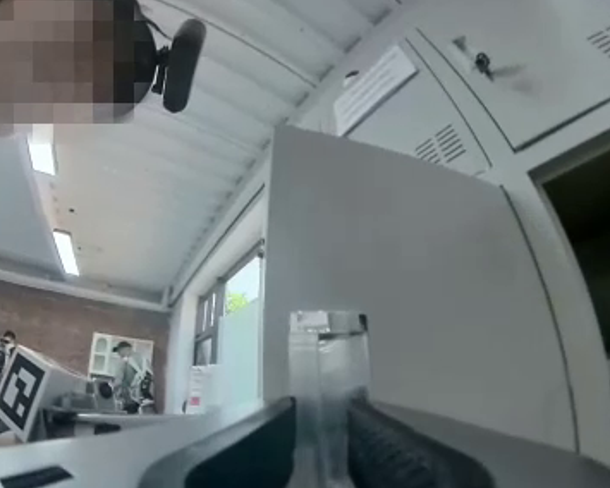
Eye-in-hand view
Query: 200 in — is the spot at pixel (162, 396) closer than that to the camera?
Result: Yes.
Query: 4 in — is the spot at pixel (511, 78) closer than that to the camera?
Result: No.
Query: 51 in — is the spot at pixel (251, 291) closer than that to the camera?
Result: No.
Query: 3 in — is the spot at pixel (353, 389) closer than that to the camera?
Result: No.
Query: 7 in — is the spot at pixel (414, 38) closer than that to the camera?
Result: No.
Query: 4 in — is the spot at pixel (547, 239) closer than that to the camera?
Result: No.
